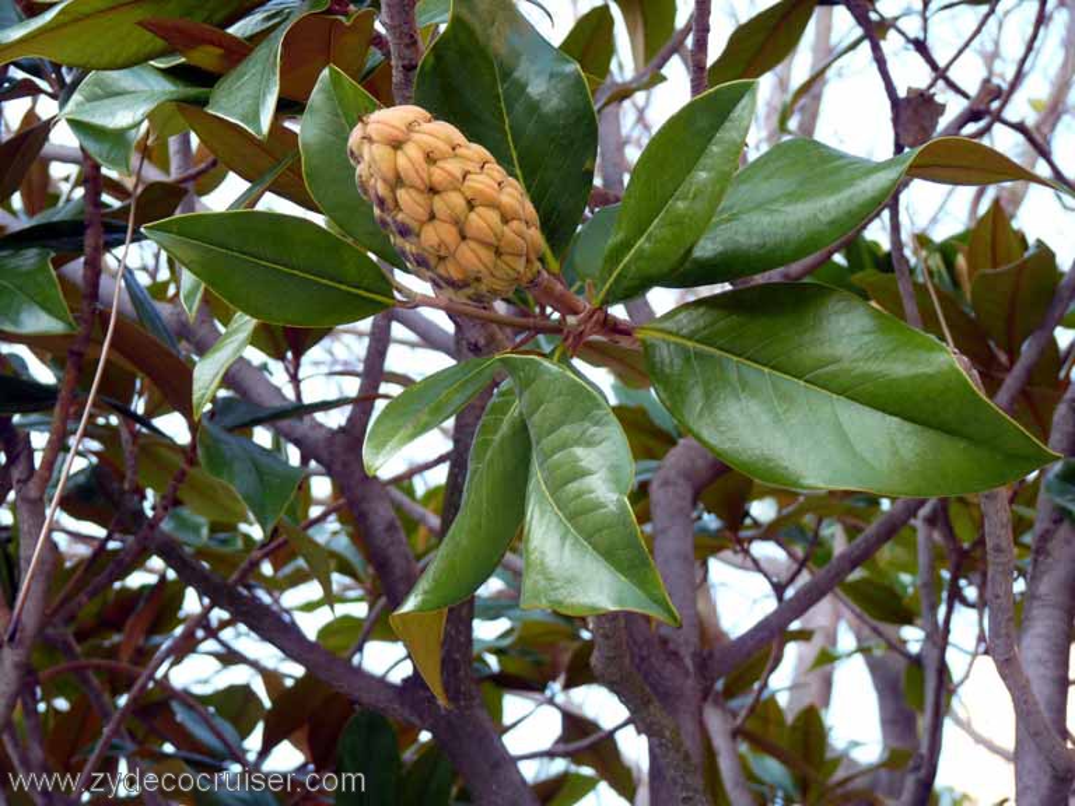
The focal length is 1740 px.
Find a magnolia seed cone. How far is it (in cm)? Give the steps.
Position in the image: (445, 204)
Opposite edges: (364, 116), (522, 284)
Size in the image = sqrt((522 - 364)^2 + (284 - 116)^2) = 231 px
Actual size ≈ 8.3 cm
Depth = focal length * actual size / size in the image = 1740 * 8.3 / 231 = 62.5 cm
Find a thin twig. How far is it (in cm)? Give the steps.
Position in the image: (94, 384)
Opposite edges: (10, 640), (144, 149)
Size in the image = sqrt((144 - 10)^2 + (640 - 149)^2) = 509 px
Actual size ≈ 23.4 cm
Depth = focal length * actual size / size in the image = 1740 * 23.4 / 509 = 80.0 cm
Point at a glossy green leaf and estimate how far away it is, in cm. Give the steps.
Position in the image: (832, 396)
Opposite edges: (638, 335), (1050, 461)
Size in the image = sqrt((1050 - 638)^2 + (461 - 335)^2) = 431 px
Actual size ≈ 16.1 cm
Depth = focal length * actual size / size in the image = 1740 * 16.1 / 431 = 65.0 cm
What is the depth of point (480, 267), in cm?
63.3
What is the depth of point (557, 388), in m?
0.631
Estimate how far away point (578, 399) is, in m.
0.624
